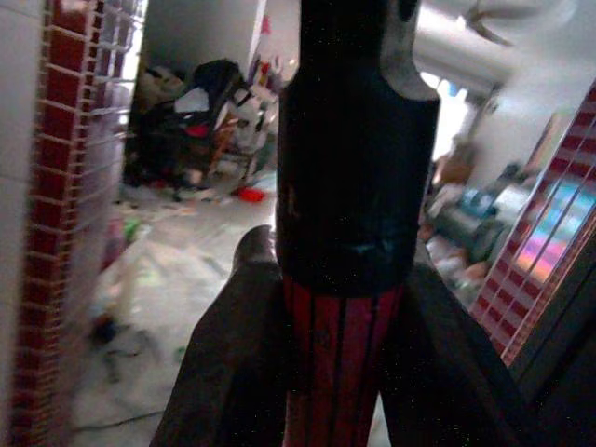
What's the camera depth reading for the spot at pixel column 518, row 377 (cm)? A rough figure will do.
About 77 cm from the camera.
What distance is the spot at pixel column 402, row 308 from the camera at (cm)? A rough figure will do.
About 7 cm.
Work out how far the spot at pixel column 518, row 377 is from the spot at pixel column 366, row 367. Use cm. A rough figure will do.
Roughly 87 cm.
